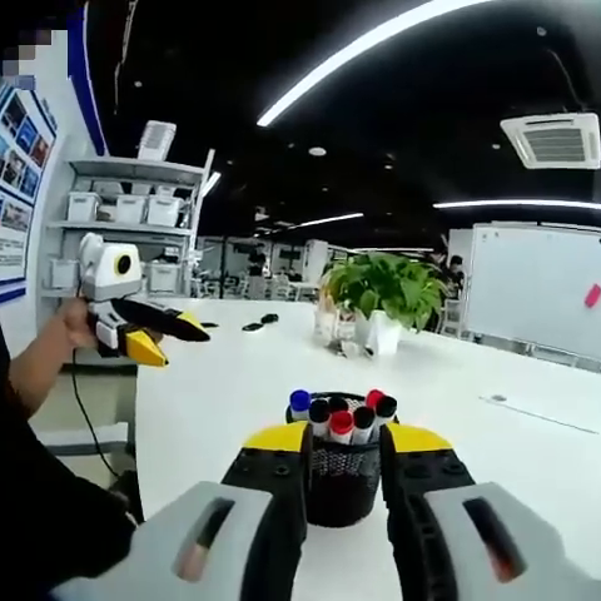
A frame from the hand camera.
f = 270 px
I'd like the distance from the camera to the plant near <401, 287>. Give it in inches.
Looks like 26.3in.
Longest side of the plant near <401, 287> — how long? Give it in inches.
Estimated 13.7in.
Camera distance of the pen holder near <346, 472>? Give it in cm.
It's roughly 15.8cm from the lens.
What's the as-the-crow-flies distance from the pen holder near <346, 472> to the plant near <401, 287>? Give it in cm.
56.0cm
